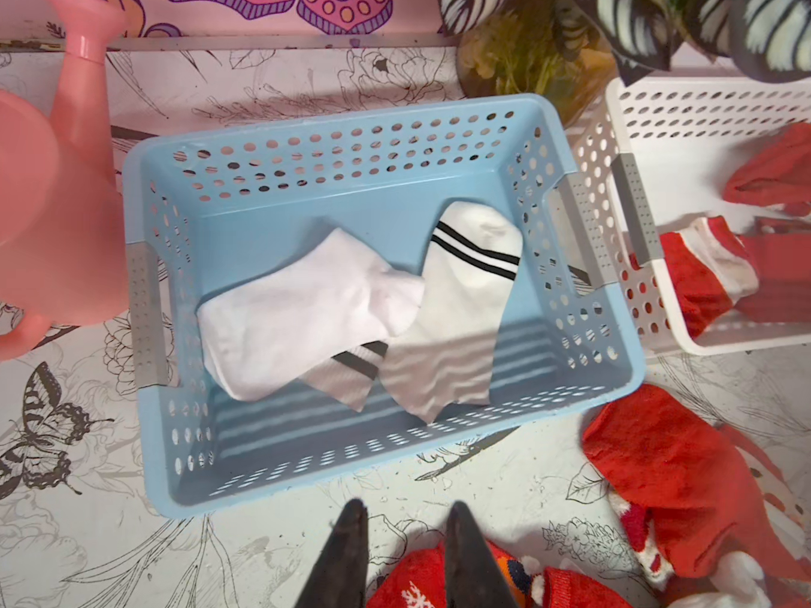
Question: Looking at the image, how far left or right of the fingertips is the blue basket at <238, 196>?
Answer: Probably 5.3 in to the left.

Question: How far does the TCP still need to travel forward to reach the level of the blue basket at <238, 196>?
Answer: 10.1 in more.

Question: How far away along the pointing direction is the white sock at <338, 301> from the gripper fingertips?
Answer: About 8.5 in.

Question: which direction should the robot hand go, and how much, to face the white basket at <686, 126> straight on
Answer: You'd go 10.4 in to the right and 1.9 in up.

Question: Determine the axial distance between the fingertips and the white basket at <686, 126>.
Answer: It's 13.6 in.

Question: In the camera on the hand, the blue basket at <238, 196> is how much up or down from the gripper center line?
Answer: Target offset 0.3 in up.

Question: For alignment with the white sock at <338, 301>, would you move the gripper left or right?
Answer: Left, as far as I can tell.

